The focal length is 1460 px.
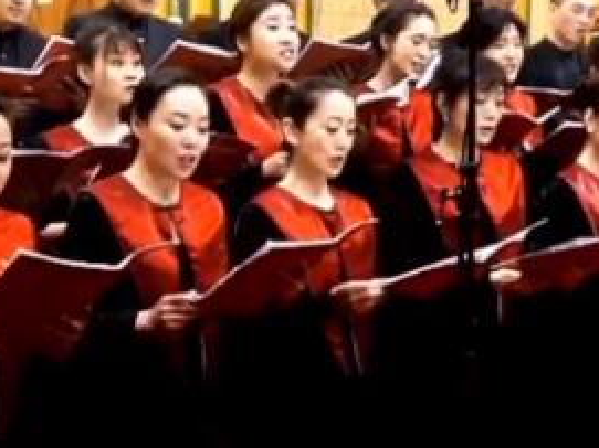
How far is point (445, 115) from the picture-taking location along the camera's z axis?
11.6 feet

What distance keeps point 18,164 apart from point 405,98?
1.05 meters

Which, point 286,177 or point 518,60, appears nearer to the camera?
point 286,177

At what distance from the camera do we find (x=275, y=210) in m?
3.07

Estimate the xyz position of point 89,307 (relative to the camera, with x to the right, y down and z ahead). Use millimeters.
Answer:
(-372, 149, 2583)

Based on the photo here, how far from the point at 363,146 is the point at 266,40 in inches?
18.0

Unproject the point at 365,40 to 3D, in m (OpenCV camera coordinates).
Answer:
(0.20, -0.55, 4.42)

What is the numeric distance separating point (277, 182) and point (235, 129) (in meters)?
0.42

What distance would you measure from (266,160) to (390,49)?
632 mm

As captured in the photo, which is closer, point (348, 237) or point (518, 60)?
point (348, 237)

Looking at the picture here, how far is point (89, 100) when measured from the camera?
3.50 m

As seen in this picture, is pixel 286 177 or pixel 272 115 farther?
pixel 272 115

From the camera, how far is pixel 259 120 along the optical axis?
384 cm

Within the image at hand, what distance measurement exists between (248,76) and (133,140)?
0.72 m

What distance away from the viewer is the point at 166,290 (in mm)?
2830

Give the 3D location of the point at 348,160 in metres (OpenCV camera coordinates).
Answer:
(0.12, -0.16, 3.59)

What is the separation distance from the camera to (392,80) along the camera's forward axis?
4.09m

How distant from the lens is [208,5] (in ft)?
27.2

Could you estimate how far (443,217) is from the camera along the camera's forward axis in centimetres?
345

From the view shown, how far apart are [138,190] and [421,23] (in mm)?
1396

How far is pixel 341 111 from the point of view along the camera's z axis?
309cm
